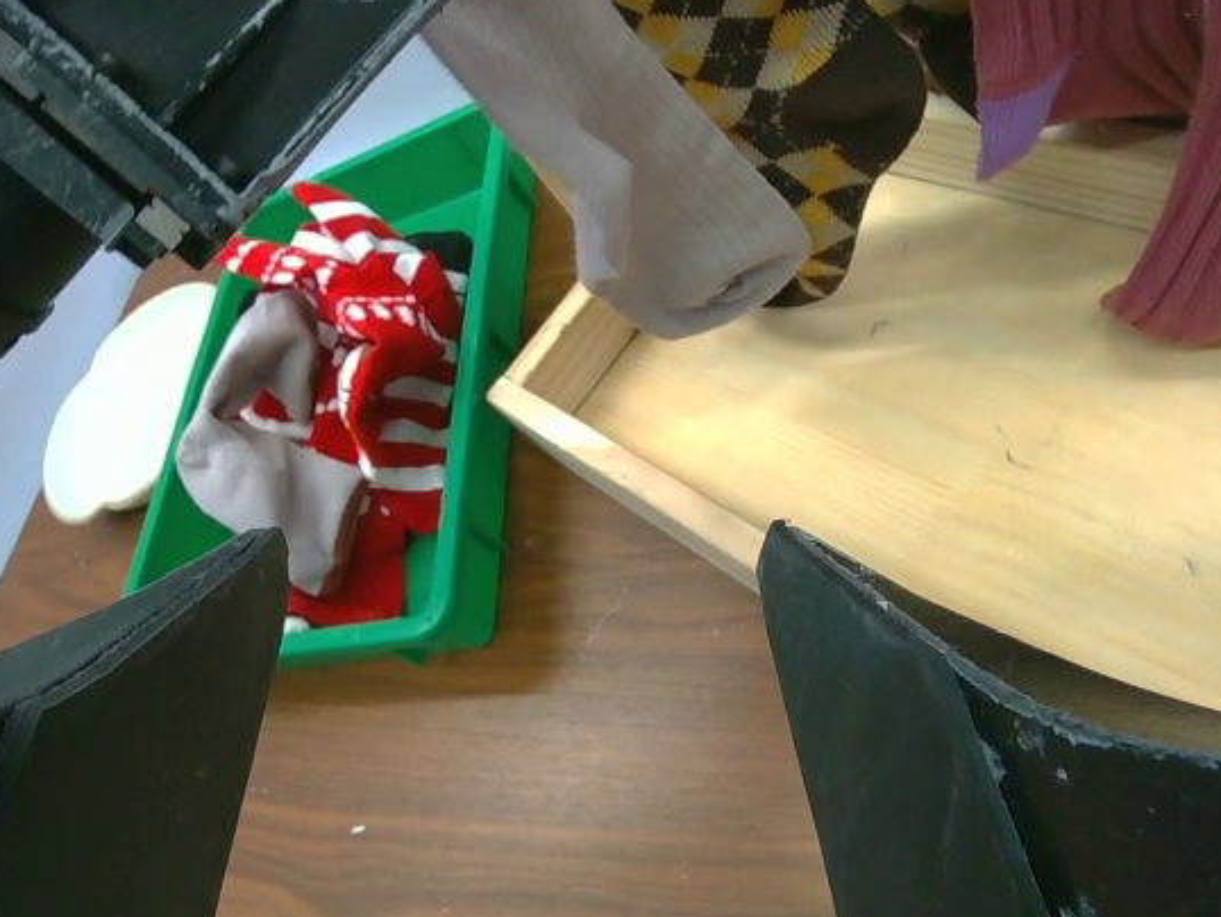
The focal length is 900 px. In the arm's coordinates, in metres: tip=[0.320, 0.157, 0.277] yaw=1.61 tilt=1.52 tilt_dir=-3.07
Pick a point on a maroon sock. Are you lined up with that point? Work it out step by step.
Maroon sock: at (1124, 39)
Where the gripper would land if lowered straight down: (886, 838)
Offset right in the image ≈ 0.151 m
Offset up in the image ≈ 0.192 m
Image right, in the arm's axes = (cos(yaw), sin(yaw)) = (cos(1.61), sin(1.61)) = (-0.039, 0.999)
Image up, in the arm's axes = (-sin(yaw), cos(yaw)) = (-0.999, -0.039)
Move = offset right × image right + offset up × image up = 0.151 × (-0.039, 0.999) + 0.192 × (-0.999, -0.039) = (-0.198, 0.143) m
Goal = tip + move = (0.320, 0.157) + (-0.198, 0.143) = (0.122, 0.300) m
Length of the move = √((-0.198)² + 0.143²) = 0.244 m
Lined up (within 0.02 m)? 0.244 ≥ 0.02, so no
